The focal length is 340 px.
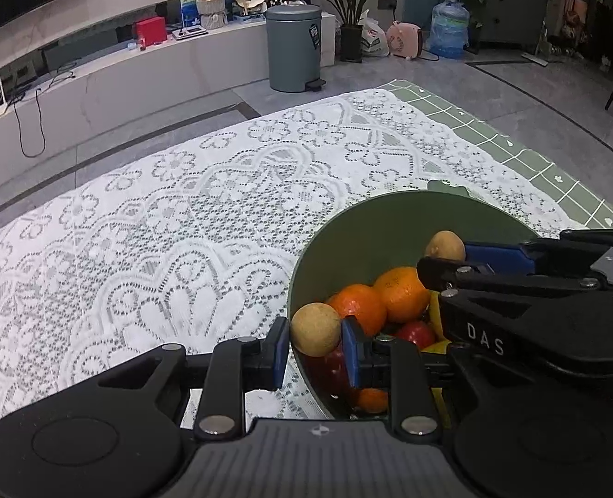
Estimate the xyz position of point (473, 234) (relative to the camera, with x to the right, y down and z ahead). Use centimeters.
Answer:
(13.1, -1.1, 24.9)

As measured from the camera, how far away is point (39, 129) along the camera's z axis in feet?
3.692

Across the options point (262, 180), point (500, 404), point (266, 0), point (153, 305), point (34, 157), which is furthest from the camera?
point (266, 0)

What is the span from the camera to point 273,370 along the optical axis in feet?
0.345

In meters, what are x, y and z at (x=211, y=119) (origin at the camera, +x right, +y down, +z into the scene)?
(-0.411, -0.549, 1.362)

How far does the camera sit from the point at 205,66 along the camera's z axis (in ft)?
4.621

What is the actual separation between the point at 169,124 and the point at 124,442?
1533mm

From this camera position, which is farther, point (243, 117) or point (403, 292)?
point (243, 117)

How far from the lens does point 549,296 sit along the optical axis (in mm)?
98

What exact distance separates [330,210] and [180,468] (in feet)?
1.038

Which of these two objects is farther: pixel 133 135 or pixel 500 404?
pixel 133 135

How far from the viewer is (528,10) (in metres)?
2.038

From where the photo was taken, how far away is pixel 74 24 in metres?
1.085

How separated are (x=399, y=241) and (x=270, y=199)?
0.157m

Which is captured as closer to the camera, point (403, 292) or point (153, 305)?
point (403, 292)

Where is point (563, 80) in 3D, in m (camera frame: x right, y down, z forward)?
(2.190, -1.443, 2.065)

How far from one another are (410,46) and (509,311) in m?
2.247

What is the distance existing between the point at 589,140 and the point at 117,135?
242.9cm

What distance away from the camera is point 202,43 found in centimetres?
132.4

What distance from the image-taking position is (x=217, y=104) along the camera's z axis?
4.772 feet

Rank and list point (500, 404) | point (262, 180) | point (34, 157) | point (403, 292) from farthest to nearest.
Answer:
point (34, 157), point (262, 180), point (403, 292), point (500, 404)

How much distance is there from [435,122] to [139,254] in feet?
1.490

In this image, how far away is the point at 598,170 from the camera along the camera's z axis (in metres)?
1.167
